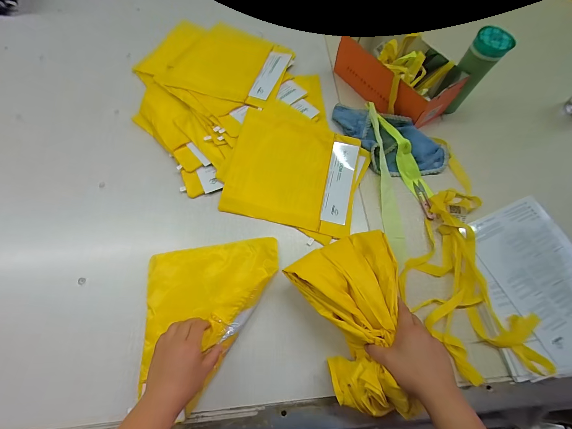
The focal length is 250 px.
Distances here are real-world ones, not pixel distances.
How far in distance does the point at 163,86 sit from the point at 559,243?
103.6 cm

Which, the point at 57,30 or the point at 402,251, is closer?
the point at 402,251

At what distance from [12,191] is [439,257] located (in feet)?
3.249

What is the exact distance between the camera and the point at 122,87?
687 mm

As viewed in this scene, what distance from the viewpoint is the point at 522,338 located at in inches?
18.62

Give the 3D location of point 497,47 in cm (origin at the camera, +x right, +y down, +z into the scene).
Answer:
(44.2, -35.0, 51.9)

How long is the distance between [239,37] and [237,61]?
0.129 m

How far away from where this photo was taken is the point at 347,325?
0.391m

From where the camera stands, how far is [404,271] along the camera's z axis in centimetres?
51.8

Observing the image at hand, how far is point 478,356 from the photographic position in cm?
48.3

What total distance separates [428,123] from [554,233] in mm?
381

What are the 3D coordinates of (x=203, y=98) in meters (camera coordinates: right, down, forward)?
(-0.220, -0.311, 0.661)

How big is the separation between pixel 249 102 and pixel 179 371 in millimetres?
591

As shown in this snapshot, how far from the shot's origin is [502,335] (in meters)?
0.477

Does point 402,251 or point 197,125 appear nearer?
point 402,251

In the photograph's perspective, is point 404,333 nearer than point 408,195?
Yes

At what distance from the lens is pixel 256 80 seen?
26.96 inches

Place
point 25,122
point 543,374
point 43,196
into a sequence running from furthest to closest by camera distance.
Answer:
point 25,122
point 43,196
point 543,374

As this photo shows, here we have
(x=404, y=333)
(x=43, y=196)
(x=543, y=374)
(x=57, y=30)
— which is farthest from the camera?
(x=57, y=30)

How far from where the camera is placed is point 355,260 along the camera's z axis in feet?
1.515

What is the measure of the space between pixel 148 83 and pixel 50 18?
0.542m

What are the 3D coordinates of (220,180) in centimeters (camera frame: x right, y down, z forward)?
(-15.2, -8.0, 57.9)

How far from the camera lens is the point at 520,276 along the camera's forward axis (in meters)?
0.514
